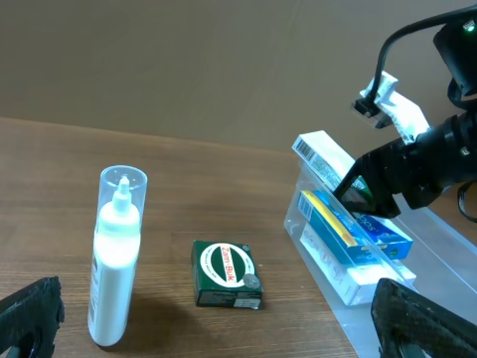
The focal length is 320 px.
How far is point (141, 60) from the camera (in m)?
0.529
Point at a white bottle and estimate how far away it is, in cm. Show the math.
Location: (117, 227)
Opposite edges: (94, 253), (136, 258)
Apparent size = √((136 - 94)² + (258 - 253)²) = 42 px
Physical size ≈ 2.7 cm
Distance from the camera = focal length · physical size / apparent size = 320 · 2.7 / 42 = 20.6 cm
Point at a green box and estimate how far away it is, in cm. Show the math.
Location: (229, 287)
Opposite edges: (193, 273), (257, 276)
Apparent size = √((257 - 193)² + (276 - 273)²) = 64 px
Physical size ≈ 6.4 cm
Distance from the camera = focal length · physical size / apparent size = 320 · 6.4 / 64 = 32.0 cm
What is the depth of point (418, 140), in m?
0.290
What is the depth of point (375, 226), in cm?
35.0
